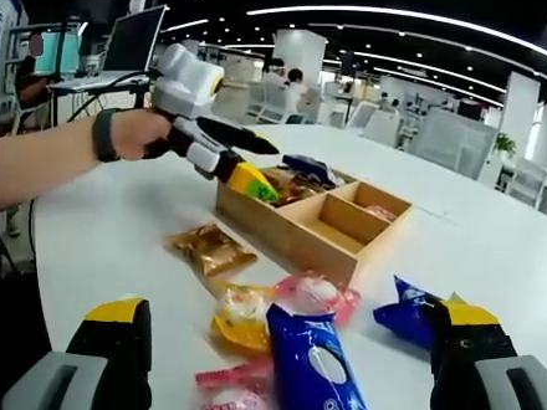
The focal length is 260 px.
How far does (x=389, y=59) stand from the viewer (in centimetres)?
447.2

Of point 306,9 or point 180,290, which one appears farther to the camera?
point 306,9

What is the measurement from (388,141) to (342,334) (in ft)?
16.557

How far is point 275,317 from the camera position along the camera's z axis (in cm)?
16.9

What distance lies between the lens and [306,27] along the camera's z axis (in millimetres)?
4640

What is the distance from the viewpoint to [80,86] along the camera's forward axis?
515 mm

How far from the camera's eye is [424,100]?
14.331 ft

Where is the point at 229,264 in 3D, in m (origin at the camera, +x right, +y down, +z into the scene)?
(-0.042, 0.056, 0.244)

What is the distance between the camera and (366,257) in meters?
0.233

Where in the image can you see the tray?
(332,244)

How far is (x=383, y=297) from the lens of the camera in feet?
0.779

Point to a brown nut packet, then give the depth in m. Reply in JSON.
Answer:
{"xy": [210, 250], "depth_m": 0.250}

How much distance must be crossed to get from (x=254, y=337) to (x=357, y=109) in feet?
8.066

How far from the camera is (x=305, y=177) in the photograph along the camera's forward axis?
1.212ft

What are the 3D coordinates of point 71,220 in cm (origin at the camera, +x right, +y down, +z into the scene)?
(-25.3, 2.5, 25.6)

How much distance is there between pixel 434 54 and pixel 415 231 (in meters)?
5.879

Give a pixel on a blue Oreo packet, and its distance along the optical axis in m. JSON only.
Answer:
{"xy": [320, 387], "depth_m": 0.115}

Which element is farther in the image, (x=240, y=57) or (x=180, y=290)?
(x=240, y=57)

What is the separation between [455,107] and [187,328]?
5.918 m

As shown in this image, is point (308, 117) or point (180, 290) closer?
point (180, 290)
